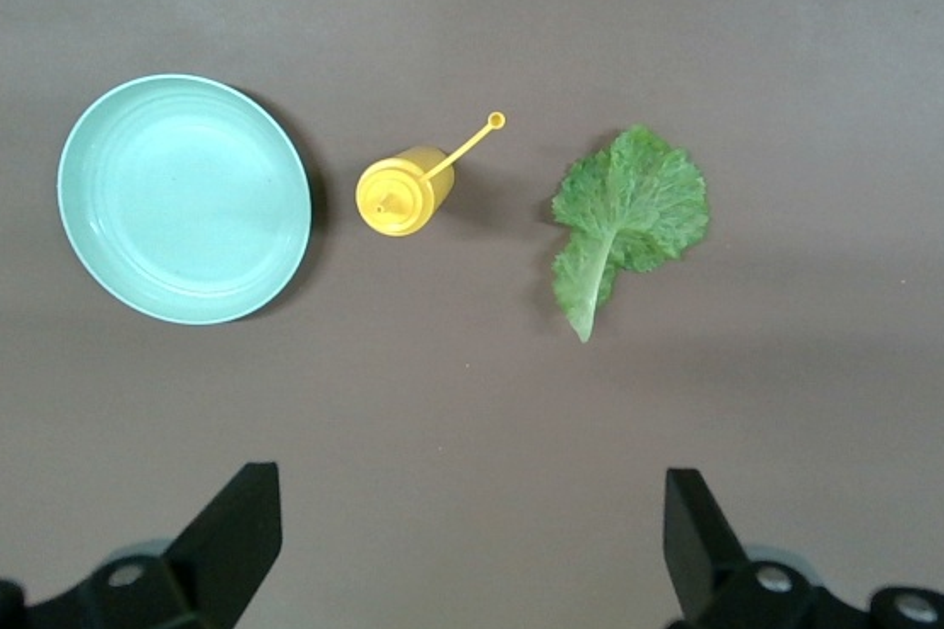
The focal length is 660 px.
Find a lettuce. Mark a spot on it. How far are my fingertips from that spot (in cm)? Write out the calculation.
Where the fingertips would meet: at (478, 482), depth ≈ 16.4 cm
Lettuce: at (625, 218), depth ≈ 52.3 cm
Ahead = object depth - fingertip depth = 52.3 - 16.4 = 35.9 cm
Right of the fingertips ≈ 9.3 cm
Down from the fingertips ≈ -7.9 cm
Total distance = √(ahead² + right² + down²) = √(35.9² + 9.3² + (-7.9)²) = 37.9 cm
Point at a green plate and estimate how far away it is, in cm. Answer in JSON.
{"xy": [186, 196], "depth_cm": 53.4}
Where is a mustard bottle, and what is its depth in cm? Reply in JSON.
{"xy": [407, 192], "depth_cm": 38.6}
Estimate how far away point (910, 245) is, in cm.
55.2
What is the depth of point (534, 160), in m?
0.535
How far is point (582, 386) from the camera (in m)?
0.577
